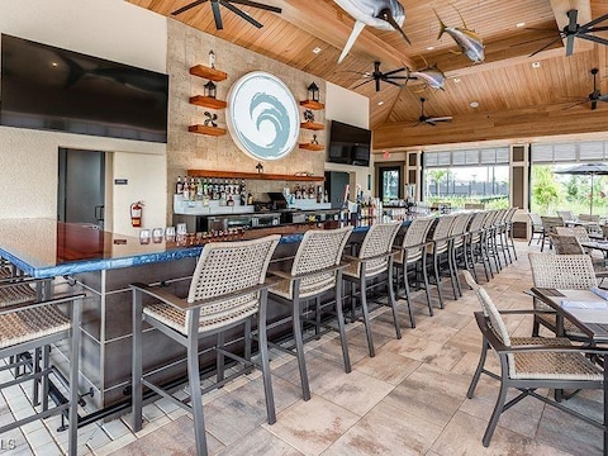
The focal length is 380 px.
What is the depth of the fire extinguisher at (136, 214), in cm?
572.3
